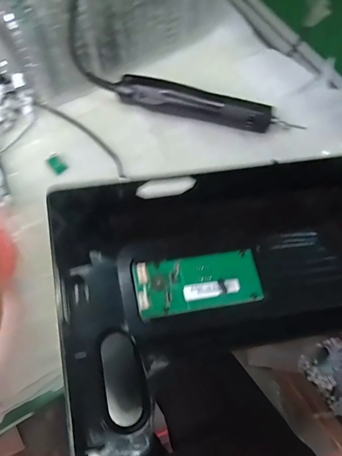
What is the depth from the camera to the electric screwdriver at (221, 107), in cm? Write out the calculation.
Opposite edges: (115, 86), (305, 128)
True span across the view ≈ 24.7 cm
Apparent span = √((305 − 115)² + (128 − 86)²) = 195 px
Focal length ≈ 360 px
Depth = focal length × true span / apparent span = 360 × 24.7 / 195 = 45.6 cm
